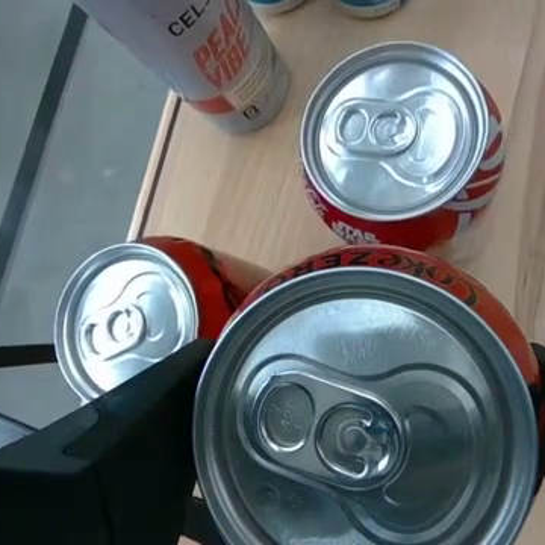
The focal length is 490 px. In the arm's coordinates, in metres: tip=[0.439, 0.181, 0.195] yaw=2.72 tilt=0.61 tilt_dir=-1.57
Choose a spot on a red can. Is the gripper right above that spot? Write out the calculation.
Red can: pixel (371, 409)
Going straight down, the gripper lands at: (366, 362)
Gap right in the picture ≈ 0.007 m
Gap up in the picture ≈ -0.009 m
Picture right, in the arm's axes = (cos(yaw), sin(yaw)) = (cos(2.72), sin(2.72)) = (-0.912, 0.409)
Picture up, in the arm's axes = (-sin(yaw), cos(yaw)) = (-0.409, -0.912)
Move = gap right × picture right + gap up × picture up = 0.007 × (-0.912, 0.409) + (-0.009) × (-0.409, -0.912) = (-0.003, 0.011) m
New position = tip + move = (0.439, 0.181) + (-0.003, 0.011) = (0.436, 0.192) m
Distance to move = √((-0.003)² + 0.011²) = 0.011 m
Lined up (within 0.02 m)? 0.011 < 0.02, so yes
